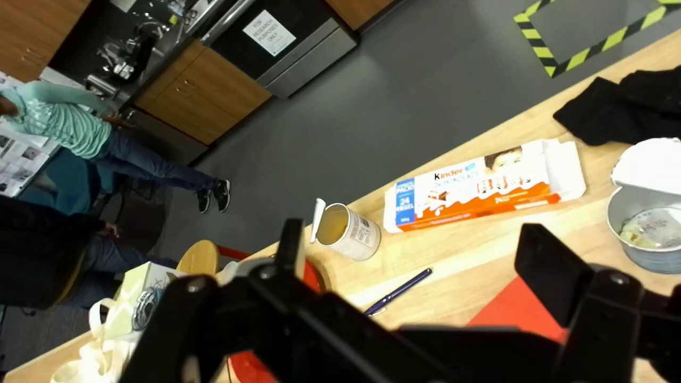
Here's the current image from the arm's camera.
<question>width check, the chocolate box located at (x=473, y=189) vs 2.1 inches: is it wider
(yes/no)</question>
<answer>Yes</answer>
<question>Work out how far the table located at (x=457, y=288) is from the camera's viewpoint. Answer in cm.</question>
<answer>57.0 centimeters</answer>
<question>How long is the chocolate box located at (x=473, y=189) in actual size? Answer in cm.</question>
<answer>30.4 centimeters</answer>
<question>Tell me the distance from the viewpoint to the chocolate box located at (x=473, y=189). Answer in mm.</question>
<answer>586 millimeters</answer>
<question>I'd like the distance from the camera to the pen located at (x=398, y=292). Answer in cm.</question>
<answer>62.8 centimeters</answer>
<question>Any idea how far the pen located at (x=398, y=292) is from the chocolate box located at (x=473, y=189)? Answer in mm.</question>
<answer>202 millimeters</answer>
